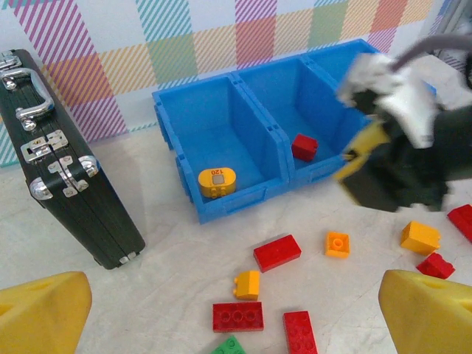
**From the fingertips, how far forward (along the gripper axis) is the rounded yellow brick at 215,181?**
36.2 centimeters

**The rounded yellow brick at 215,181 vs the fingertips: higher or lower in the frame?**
Higher

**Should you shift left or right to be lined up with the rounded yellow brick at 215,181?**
Left

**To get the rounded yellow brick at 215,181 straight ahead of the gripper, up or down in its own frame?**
Down

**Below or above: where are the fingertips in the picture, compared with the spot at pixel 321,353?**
Above

